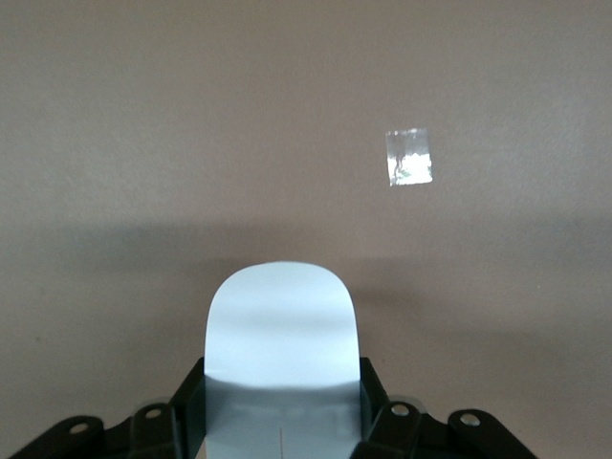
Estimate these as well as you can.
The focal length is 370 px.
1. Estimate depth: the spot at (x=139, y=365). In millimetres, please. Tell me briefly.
Roughly 227 mm.
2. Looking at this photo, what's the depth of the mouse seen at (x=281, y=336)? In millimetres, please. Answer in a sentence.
The camera is 143 mm from the mouse seen at (x=281, y=336).
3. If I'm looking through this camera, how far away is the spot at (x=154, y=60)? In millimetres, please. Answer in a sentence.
That's 210 mm.
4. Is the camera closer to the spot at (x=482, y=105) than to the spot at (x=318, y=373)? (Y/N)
N
